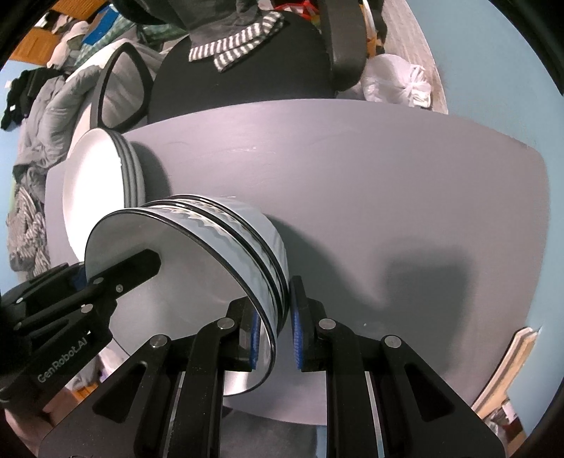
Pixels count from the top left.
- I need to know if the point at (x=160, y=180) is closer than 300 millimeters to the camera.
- Yes.
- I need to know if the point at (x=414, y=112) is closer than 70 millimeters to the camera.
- No.
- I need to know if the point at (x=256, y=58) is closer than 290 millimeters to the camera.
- No.
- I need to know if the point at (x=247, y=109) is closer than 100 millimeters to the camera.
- No.
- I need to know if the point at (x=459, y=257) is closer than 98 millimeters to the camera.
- No.
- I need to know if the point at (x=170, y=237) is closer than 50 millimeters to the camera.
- No.
